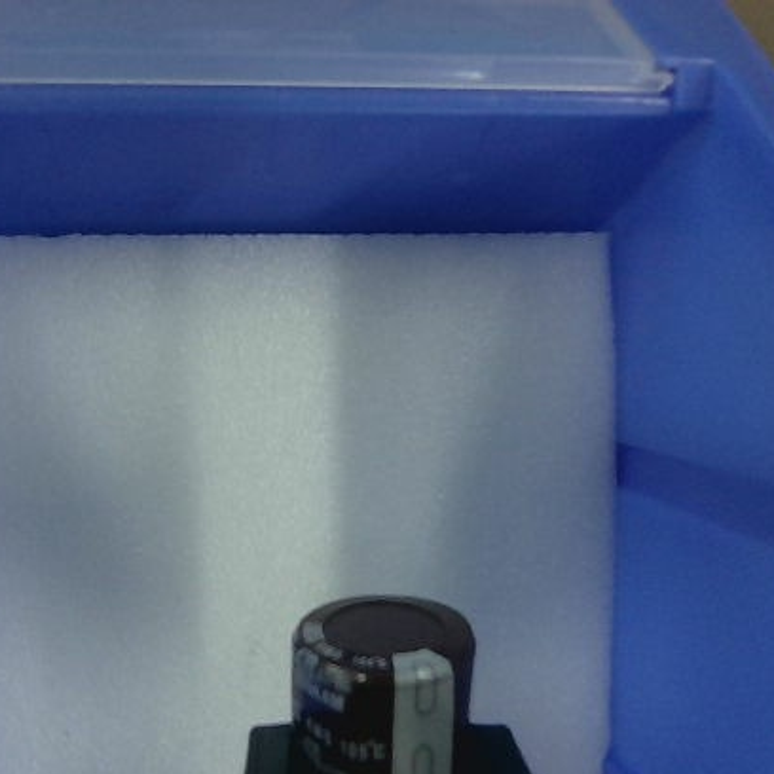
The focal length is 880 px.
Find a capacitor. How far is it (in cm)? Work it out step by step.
Location: (382, 664)
Edges: (293, 753), (456, 753)
Apparent size = 456 - 293 = 163 px
True size ≈ 2.6 cm
Depth = focal length * true size / apparent size = 880 * 2.6 / 163 = 14.0 cm
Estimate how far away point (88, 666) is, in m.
0.223
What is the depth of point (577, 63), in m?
0.177
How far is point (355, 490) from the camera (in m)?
0.226
